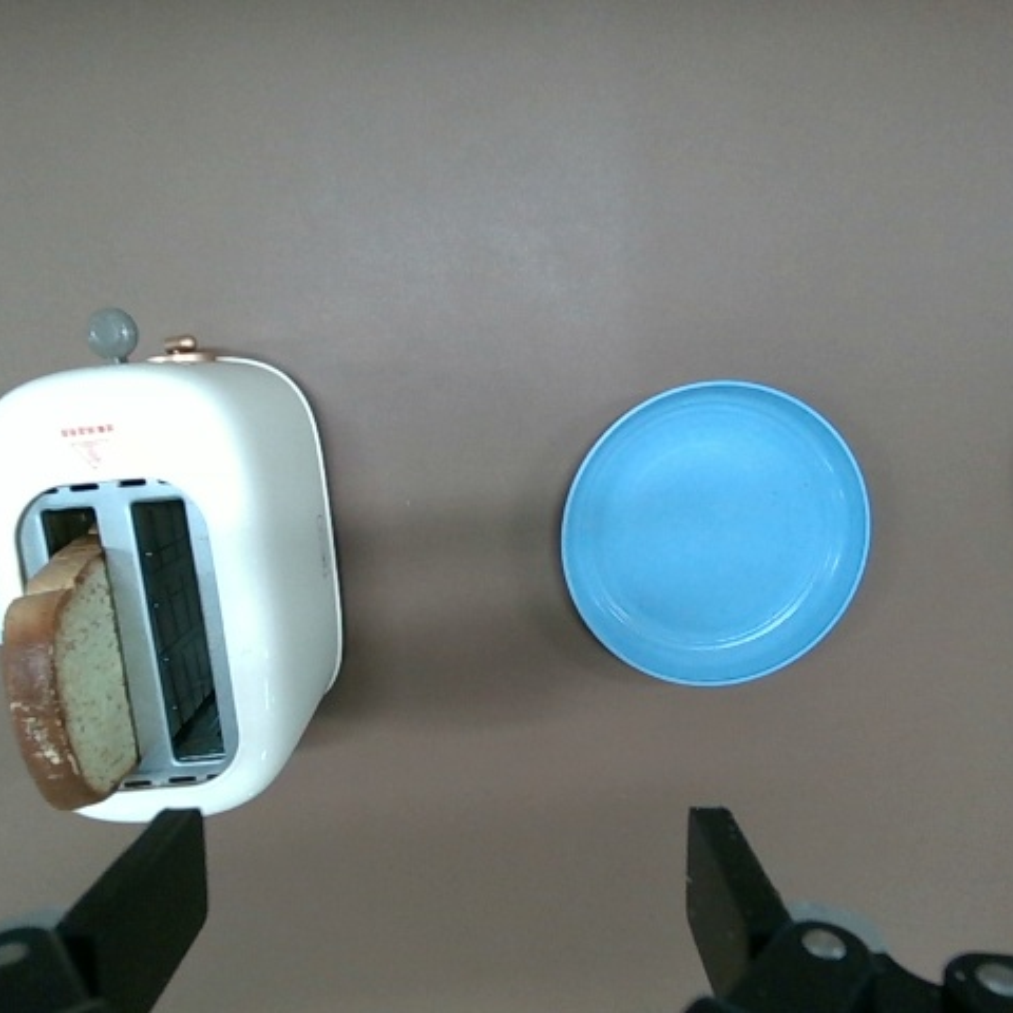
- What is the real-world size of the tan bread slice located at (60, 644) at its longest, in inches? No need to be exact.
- I make the tan bread slice located at (60, 644) about 4 in.
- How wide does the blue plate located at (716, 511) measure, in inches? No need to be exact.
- Close to 8 in.
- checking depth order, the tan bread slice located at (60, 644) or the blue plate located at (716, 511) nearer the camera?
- The tan bread slice, I think.
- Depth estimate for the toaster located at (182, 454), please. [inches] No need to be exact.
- 14 in, roughly.
